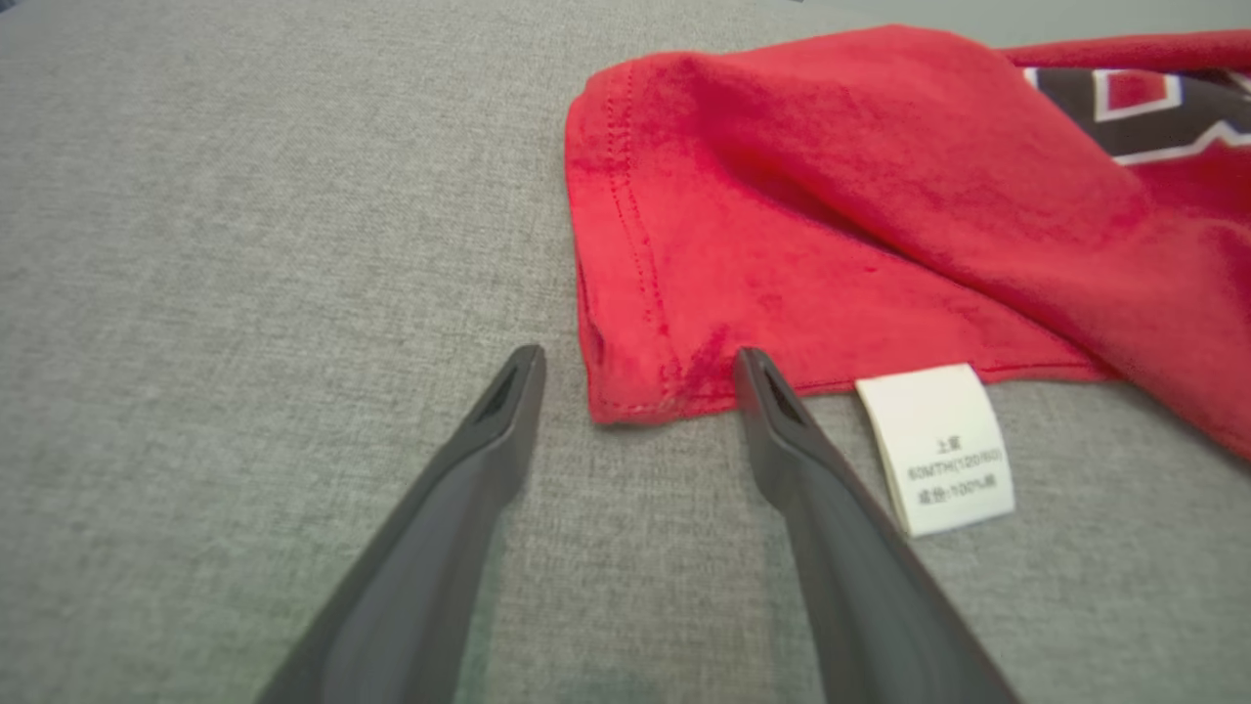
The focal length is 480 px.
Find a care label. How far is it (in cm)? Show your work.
Pixel: (931, 414)
Opposite edges: (916, 372), (964, 525)
Span in pixels = sqrt((964 - 916)**2 + (525 - 372)**2) = 160 px
Actual span ~ 3.1 cm
Depth = focal length * actual span / span in pixels = 480 * 3.1 / 160 = 9.3 cm
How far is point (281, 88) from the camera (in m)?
0.15
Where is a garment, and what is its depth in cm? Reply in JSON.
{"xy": [857, 206], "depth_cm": 12.1}
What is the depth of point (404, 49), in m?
0.17
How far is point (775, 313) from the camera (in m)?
0.11
